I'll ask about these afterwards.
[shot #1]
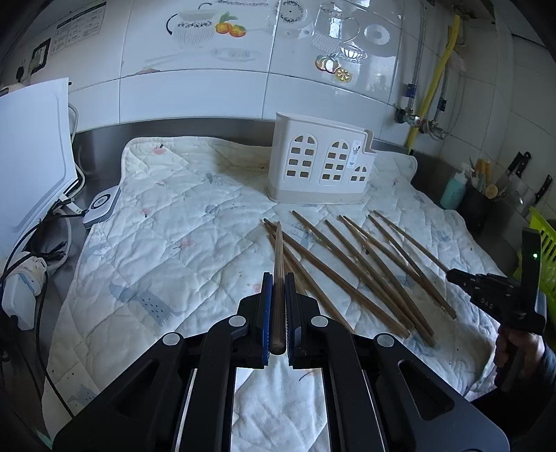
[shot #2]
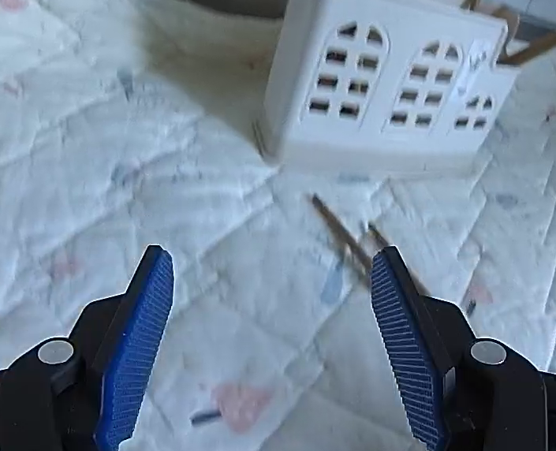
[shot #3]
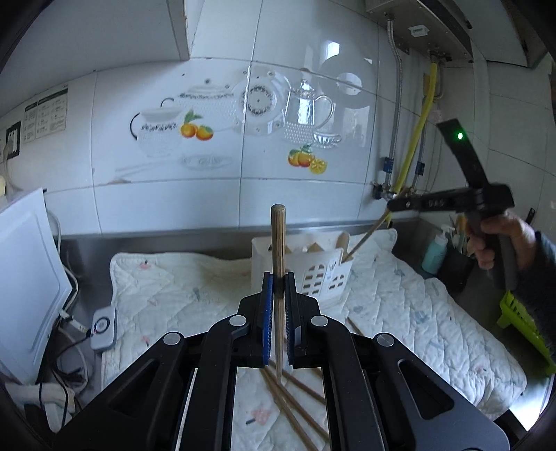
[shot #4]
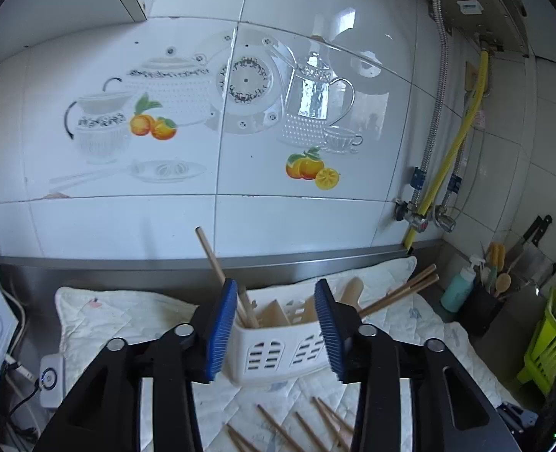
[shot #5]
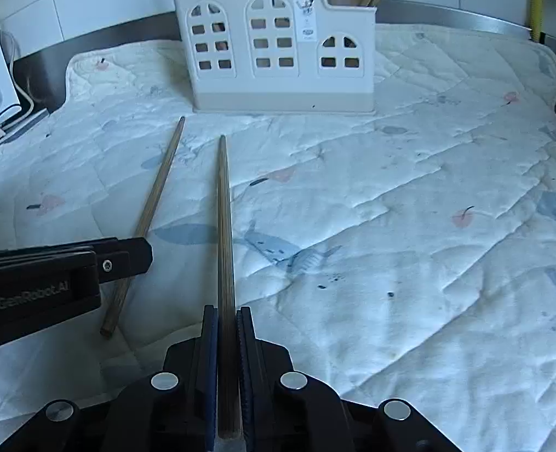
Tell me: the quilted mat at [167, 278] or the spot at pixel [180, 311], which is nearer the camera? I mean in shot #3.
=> the spot at pixel [180, 311]
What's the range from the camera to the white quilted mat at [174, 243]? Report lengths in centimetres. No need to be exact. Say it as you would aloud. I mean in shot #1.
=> twenty-four centimetres
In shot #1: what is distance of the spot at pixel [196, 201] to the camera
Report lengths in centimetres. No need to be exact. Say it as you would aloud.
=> thirty-two centimetres
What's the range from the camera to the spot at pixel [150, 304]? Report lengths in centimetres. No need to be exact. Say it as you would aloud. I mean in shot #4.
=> thirty-three centimetres
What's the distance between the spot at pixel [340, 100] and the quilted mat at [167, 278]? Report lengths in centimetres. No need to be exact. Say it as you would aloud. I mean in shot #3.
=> fifty-six centimetres
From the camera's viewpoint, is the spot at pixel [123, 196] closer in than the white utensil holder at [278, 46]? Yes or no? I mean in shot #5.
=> yes
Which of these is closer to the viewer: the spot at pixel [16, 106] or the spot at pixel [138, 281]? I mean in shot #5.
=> the spot at pixel [138, 281]
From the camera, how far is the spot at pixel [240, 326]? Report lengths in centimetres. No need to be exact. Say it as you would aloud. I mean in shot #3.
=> seven centimetres
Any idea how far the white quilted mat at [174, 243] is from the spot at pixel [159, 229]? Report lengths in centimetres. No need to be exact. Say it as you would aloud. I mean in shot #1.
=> four centimetres
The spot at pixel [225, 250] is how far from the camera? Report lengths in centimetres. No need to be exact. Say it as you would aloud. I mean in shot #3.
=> forty-six centimetres
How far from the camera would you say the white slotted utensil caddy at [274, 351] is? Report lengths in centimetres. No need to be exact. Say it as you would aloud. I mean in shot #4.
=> twenty-five centimetres
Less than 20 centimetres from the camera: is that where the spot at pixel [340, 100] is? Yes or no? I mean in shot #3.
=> no
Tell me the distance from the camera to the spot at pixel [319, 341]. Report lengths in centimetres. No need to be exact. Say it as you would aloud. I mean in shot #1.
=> seven centimetres
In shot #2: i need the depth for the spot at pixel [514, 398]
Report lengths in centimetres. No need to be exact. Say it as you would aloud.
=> seven centimetres
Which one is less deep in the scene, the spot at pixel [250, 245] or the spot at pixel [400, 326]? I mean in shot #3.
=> the spot at pixel [400, 326]
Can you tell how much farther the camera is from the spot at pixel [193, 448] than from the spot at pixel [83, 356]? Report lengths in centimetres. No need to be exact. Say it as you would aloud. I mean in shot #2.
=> twelve centimetres
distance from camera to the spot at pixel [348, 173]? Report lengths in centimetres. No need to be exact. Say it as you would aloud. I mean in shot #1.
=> thirty-six centimetres
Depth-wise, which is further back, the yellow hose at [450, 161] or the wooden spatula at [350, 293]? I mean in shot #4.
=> the yellow hose
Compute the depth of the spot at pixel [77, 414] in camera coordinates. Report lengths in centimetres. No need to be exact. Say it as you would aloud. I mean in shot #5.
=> six centimetres
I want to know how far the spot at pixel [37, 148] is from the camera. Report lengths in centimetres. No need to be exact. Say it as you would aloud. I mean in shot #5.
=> thirty-two centimetres
